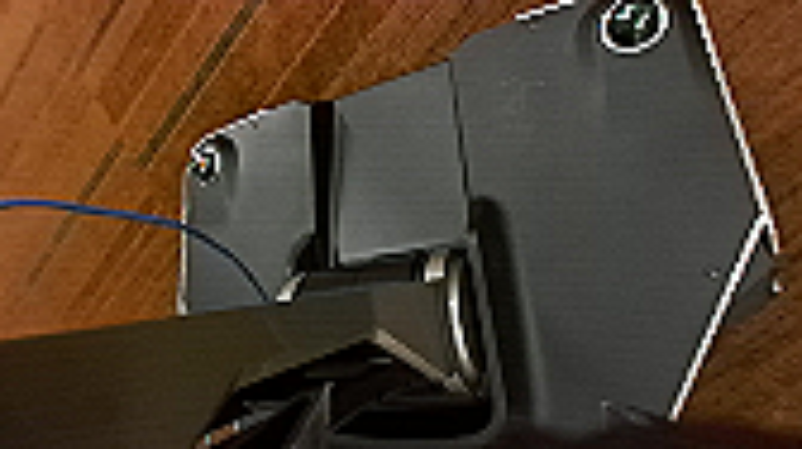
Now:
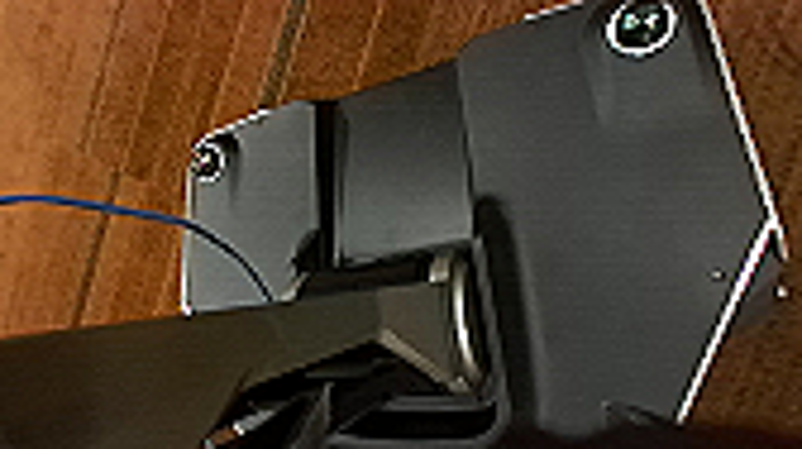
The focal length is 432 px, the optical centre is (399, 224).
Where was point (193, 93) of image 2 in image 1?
out of view
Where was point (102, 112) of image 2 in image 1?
out of view
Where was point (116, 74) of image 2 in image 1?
out of view
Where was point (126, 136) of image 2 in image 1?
out of view
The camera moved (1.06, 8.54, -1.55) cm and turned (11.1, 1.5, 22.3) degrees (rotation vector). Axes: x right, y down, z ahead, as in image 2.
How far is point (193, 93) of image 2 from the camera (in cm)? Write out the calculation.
Same point in image 1: out of view, so can't triangulate
Depth by eye ≈ 99.9 cm
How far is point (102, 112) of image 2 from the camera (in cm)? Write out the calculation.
Same point in image 1: out of view, so can't triangulate
Depth by eye ≈ 109.1 cm
